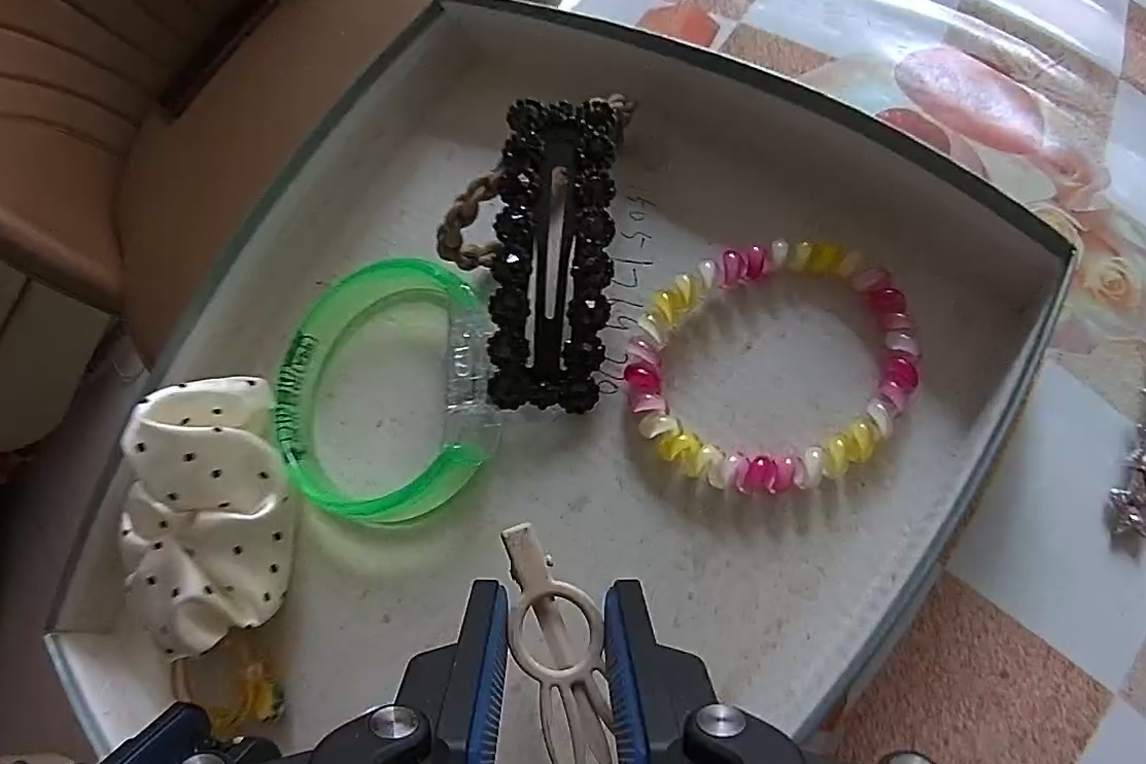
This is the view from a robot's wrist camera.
Operator: Width of the black beaded hair clip please. Measure in cm. No need to be exact.
Robot: Maybe 3 cm.
